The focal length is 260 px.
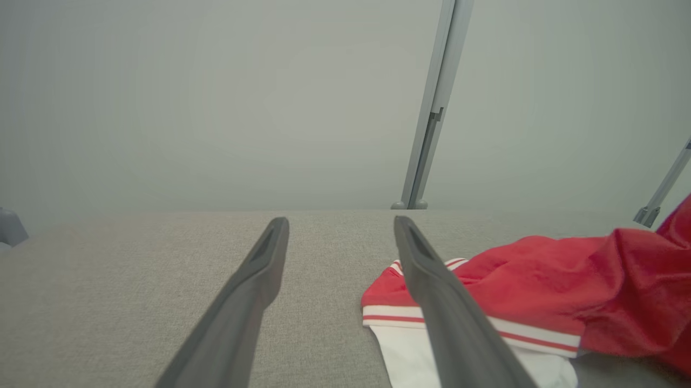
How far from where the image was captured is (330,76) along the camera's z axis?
571mm

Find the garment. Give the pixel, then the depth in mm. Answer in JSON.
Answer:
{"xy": [539, 291], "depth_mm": 202}

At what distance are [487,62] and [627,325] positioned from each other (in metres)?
0.635

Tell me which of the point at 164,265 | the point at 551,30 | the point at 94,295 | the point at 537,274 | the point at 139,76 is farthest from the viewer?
the point at 551,30

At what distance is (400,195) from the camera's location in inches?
29.76

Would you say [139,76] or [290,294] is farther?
[139,76]

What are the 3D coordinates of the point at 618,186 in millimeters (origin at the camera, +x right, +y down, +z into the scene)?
(952, -75, 881)

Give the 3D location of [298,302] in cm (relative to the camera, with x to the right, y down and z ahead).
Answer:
(-4.3, 8.7, 24.1)

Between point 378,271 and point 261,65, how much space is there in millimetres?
484

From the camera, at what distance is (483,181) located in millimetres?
788

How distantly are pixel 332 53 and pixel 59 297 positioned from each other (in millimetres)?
569

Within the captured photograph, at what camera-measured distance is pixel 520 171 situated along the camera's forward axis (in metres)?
0.789

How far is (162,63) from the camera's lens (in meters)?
0.497

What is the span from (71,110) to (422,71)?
2.432ft

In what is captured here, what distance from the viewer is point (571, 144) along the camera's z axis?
770 millimetres

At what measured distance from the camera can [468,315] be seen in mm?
64

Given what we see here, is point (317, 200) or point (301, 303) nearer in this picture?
point (301, 303)

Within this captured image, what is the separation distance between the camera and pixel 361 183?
2.332 feet
